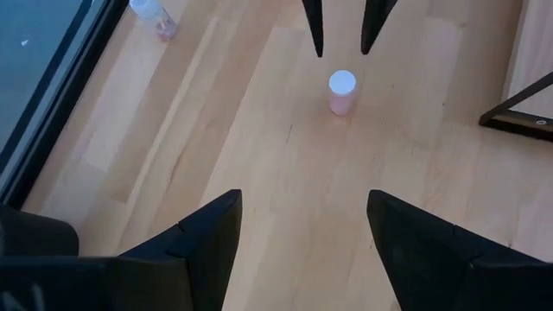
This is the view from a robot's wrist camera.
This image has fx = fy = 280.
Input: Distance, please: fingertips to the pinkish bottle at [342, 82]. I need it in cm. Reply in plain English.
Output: 20.6 cm.
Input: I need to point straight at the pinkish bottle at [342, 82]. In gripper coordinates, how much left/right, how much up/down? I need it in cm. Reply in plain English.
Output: To line the gripper up with the pinkish bottle at [342, 82] in its own frame, it should move 5.4 cm to the right and 3.1 cm up.
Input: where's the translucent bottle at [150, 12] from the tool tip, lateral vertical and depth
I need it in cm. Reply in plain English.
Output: 17.9 cm to the left, 11.1 cm up and 30.9 cm forward in the hand's frame.
